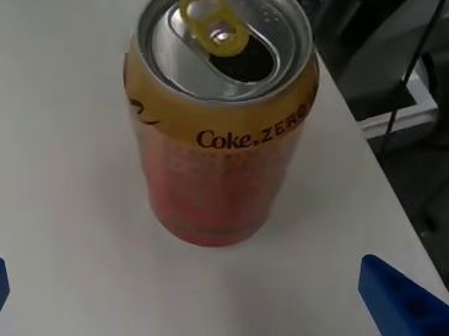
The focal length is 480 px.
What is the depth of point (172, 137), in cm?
15.0
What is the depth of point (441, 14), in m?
0.532
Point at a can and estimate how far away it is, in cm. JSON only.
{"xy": [220, 119], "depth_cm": 14.1}
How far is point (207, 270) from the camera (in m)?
0.239
